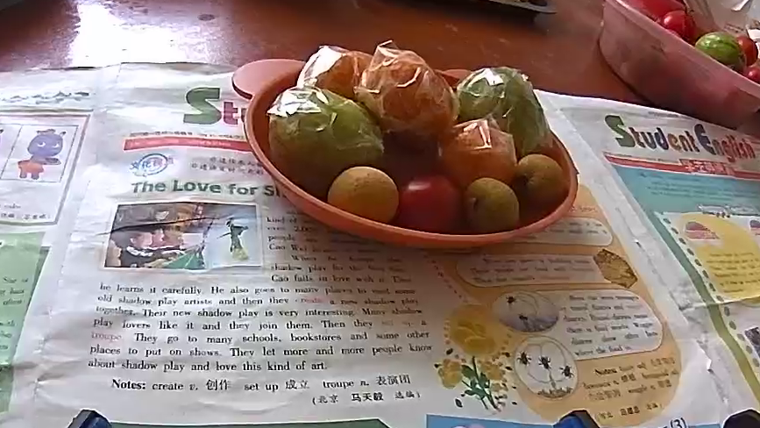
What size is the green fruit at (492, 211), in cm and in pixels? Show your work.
True size ≈ 2.1 cm
Endpoints: (487, 178), (495, 231)
Size in pixels = √((495 − 487)² + (231 − 178)²) = 54 px
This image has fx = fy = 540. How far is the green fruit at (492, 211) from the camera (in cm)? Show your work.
Depth = focal length × true size ÷ size in pixels = 540 × 2.1 ÷ 54 = 21.0 cm
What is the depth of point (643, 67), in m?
0.377
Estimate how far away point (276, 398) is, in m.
0.170
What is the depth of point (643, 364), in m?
0.202
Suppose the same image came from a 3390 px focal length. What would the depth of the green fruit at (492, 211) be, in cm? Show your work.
Depth = focal length × true size ÷ size in pixels = 3390 × 2.1 ÷ 54 = 131.8 cm
